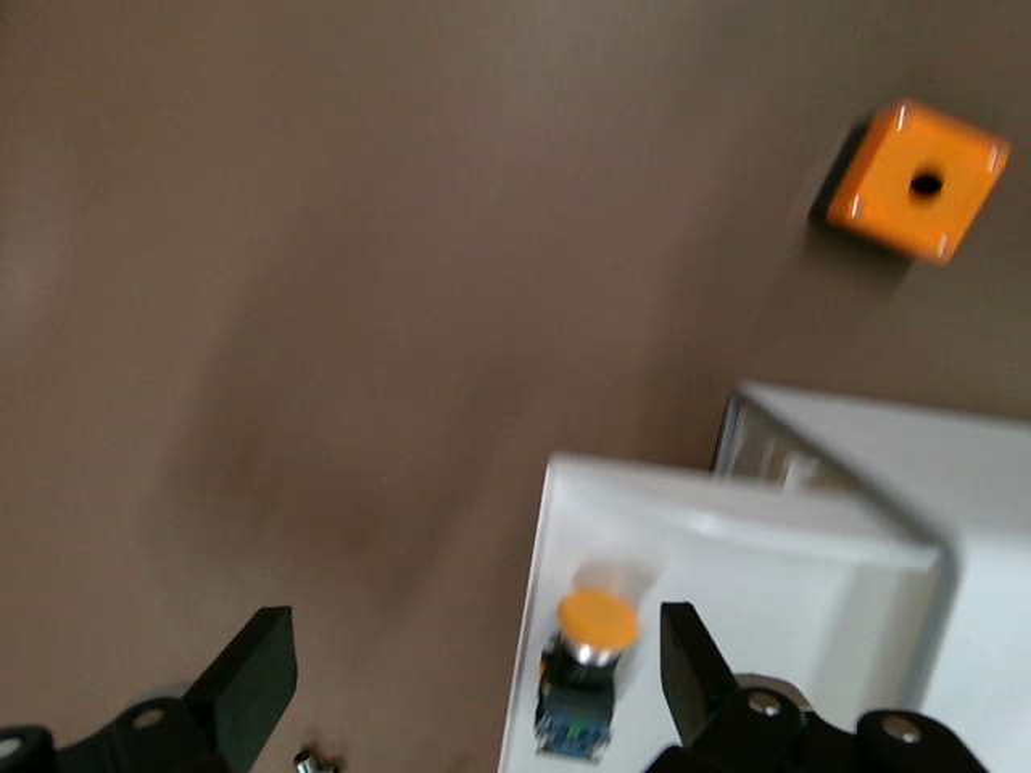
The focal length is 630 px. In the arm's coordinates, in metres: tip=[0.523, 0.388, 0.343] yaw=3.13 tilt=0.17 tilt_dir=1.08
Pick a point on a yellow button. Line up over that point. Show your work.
Yellow button: at (596, 619)
Spot straight below the gripper: (535, 347)
Gap right in the picture ≈ 0.039 m
Gap up in the picture ≈ -0.081 m
Picture right, in the arm's axes = (cos(yaw), sin(yaw)) = (cos(3.13), sin(3.13)) = (-1.000, 0.012)
Picture up, in the arm's axes = (-sin(yaw), cos(yaw)) = (-0.012, -1.000)
Move = gap right × picture right + gap up × picture up = 0.039 × (-1.000, 0.012) + (-0.081) × (-0.012, -1.000) = (-0.038, 0.081) m
New position = tip + move = (0.523, 0.388) + (-0.038, 0.081) = (0.485, 0.469) m
Length of the move = √((-0.038)² + 0.081²) = 0.089 m
Lined up before the move (within 0.02 m)? 0.089 ≥ 0.02, so no
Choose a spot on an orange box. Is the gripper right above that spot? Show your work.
Orange box: at (922, 173)
Spot straight below the gripper: (535, 347)
Gap right in the picture ≈ 0.258 m
Gap up in the picture ≈ 0.127 m
Picture right, in the arm's axes = (cos(yaw), sin(yaw)) = (cos(3.13), sin(3.13)) = (-1.000, 0.012)
Picture up, in the arm's axes = (-sin(yaw), cos(yaw)) = (-0.012, -1.000)
Move = gap right × picture right + gap up × picture up = 0.258 × (-1.000, 0.012) + 0.127 × (-0.012, -1.000) = (-0.260, -0.124) m
New position = tip + move = (0.523, 0.388) + (-0.260, -0.124) = (0.263, 0.264) m
Length of the move = √((-0.260)² + (-0.124)²) = 0.288 m
Lined up (within 0.02 m)? 0.288 ≥ 0.02, so no
